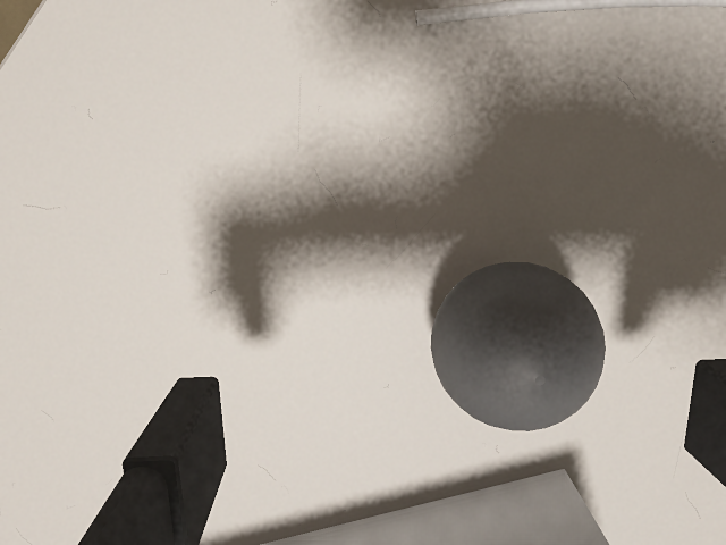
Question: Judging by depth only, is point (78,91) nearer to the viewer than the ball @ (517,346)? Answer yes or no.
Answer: No

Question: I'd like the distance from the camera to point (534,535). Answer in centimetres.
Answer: 16 centimetres

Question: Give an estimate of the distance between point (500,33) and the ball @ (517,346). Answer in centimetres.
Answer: 9 centimetres

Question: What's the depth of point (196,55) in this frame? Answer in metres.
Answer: 0.16 metres

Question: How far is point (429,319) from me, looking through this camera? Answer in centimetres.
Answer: 17 centimetres

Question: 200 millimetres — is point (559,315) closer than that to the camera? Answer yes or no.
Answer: Yes

